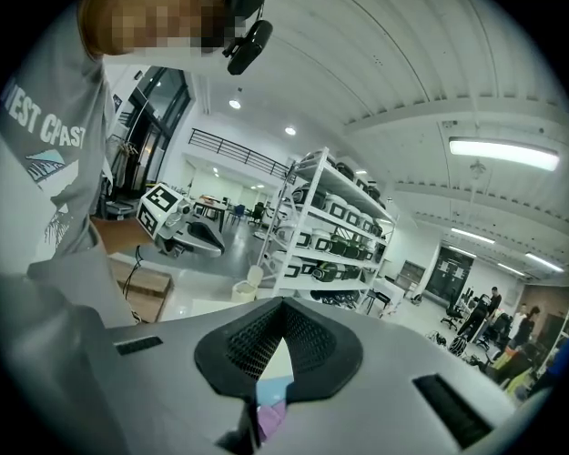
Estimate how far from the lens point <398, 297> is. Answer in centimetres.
approx. 214.3cm
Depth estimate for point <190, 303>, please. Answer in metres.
approx. 1.264m
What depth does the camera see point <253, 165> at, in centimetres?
approx. 606.2cm
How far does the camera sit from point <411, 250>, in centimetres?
approx. 394.0cm
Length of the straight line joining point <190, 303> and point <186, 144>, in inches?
approx. 255.0in
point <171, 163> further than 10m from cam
no
